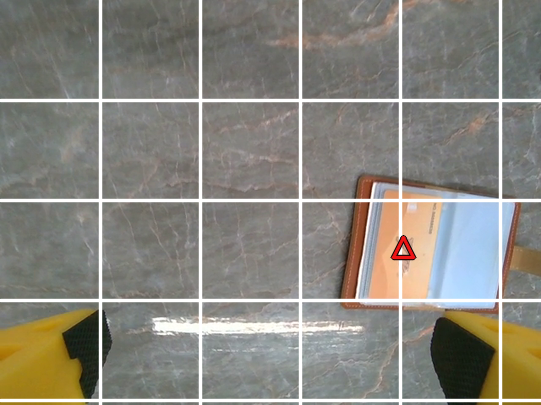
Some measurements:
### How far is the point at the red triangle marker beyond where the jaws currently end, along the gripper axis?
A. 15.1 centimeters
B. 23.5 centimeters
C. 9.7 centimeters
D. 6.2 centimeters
A. 15.1 centimeters

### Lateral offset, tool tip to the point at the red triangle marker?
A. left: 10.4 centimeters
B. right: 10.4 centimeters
B. right: 10.4 centimeters

